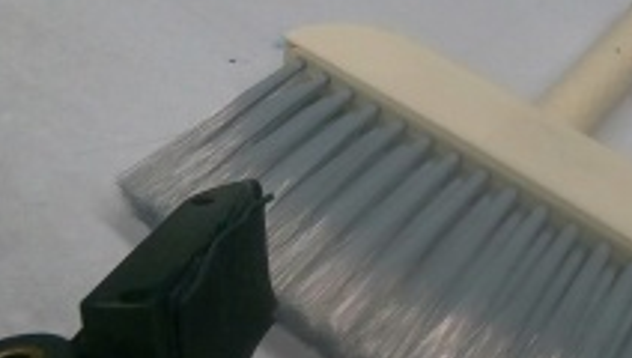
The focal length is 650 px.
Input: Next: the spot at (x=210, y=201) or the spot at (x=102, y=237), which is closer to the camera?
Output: the spot at (x=210, y=201)
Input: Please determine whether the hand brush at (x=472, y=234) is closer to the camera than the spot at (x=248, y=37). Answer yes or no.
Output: yes
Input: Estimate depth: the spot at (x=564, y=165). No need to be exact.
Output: 0.17 meters
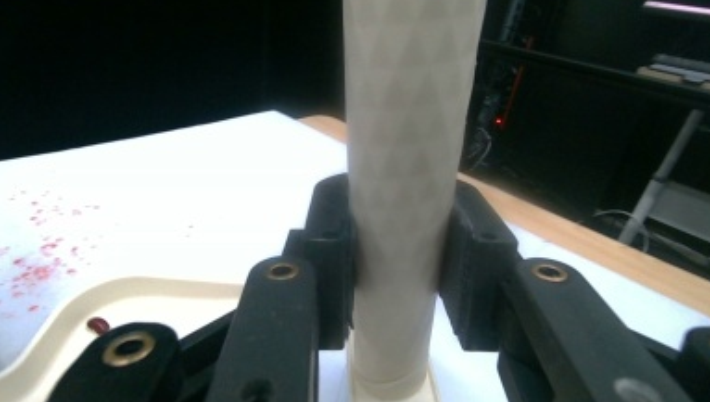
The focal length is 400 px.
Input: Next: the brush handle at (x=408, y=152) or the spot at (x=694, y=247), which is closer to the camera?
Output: the brush handle at (x=408, y=152)
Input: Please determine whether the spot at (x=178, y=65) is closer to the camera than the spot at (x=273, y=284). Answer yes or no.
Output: no
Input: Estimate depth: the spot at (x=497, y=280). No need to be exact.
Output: 0.08 meters
